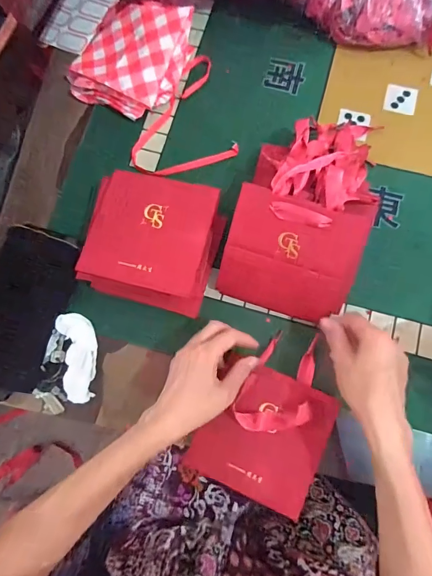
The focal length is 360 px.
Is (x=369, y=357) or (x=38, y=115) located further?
(x=38, y=115)

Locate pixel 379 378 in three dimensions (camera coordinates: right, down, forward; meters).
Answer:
(0.153, 0.084, 0.342)

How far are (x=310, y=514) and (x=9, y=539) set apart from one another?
35.2 cm

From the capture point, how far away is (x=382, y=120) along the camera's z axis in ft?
1.67

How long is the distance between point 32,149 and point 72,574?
549 millimetres

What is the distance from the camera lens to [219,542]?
1.433ft

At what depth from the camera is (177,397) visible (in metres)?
0.38

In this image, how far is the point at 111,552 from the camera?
0.41 metres

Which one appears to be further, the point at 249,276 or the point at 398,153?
the point at 398,153

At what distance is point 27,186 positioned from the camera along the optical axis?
0.54 metres

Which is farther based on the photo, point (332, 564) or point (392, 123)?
point (392, 123)

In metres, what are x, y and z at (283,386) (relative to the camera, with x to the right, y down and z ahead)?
(0.080, 0.116, 0.436)

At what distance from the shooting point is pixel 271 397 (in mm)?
433

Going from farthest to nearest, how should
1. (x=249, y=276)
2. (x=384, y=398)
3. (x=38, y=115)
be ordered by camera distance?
1. (x=38, y=115)
2. (x=249, y=276)
3. (x=384, y=398)

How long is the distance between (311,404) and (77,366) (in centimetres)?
28.3

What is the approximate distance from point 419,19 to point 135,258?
490mm

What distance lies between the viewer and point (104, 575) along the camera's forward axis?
0.40 m

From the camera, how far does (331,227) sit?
39.1cm

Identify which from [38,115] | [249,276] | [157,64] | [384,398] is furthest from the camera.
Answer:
[38,115]

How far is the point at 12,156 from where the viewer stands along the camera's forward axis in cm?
52.5

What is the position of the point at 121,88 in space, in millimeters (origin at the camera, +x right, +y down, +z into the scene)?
(-130, -275, 492)

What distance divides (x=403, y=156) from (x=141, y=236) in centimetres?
37.9

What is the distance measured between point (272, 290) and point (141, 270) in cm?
15.9
